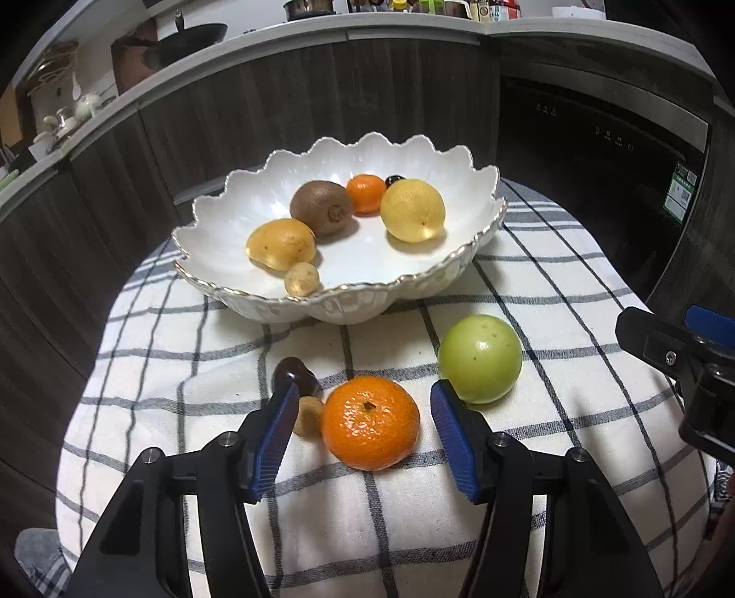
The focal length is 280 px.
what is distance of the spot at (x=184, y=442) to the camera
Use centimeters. 14.2
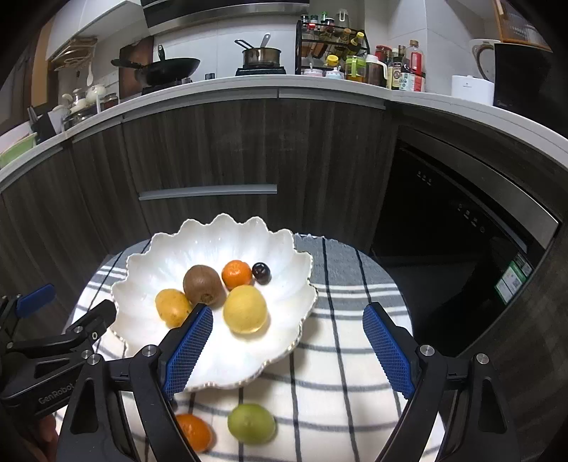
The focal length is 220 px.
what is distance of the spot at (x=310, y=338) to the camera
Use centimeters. 27.0
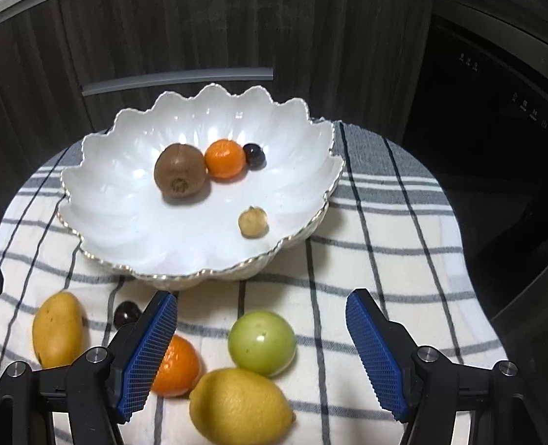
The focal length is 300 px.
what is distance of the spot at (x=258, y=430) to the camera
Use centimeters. 14.0
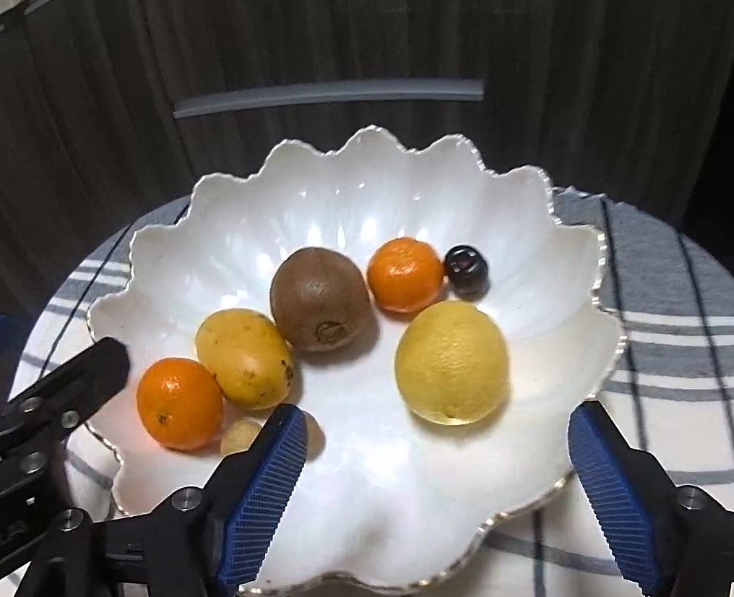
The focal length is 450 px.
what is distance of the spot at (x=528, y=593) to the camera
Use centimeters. 16.2
